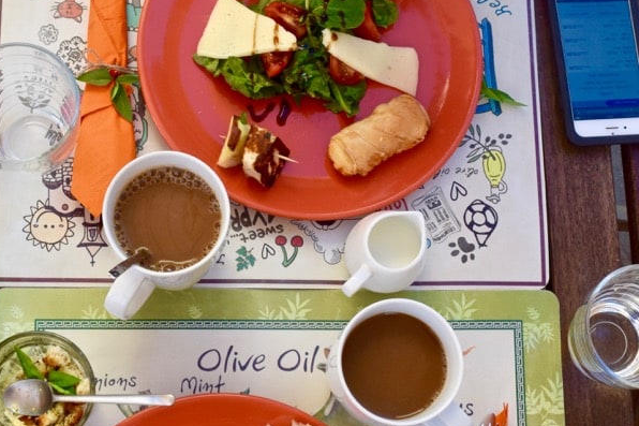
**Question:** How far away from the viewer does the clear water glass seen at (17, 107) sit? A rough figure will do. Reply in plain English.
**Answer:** 30 in from the camera.

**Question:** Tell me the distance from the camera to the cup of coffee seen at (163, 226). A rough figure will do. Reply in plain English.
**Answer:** 28 in, roughly.

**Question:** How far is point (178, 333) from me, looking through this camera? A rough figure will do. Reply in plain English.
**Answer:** Estimated at 29 in.

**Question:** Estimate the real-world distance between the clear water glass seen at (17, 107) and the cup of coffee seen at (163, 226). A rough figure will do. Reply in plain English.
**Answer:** I get 6 in.

